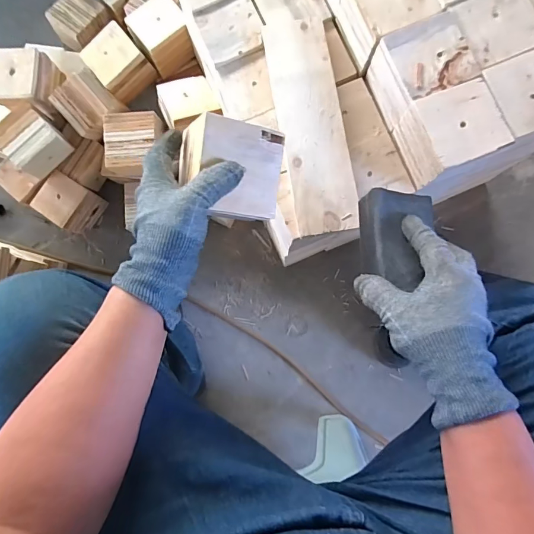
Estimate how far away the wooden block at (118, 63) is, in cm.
77.8
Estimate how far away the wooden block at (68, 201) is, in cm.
84.8
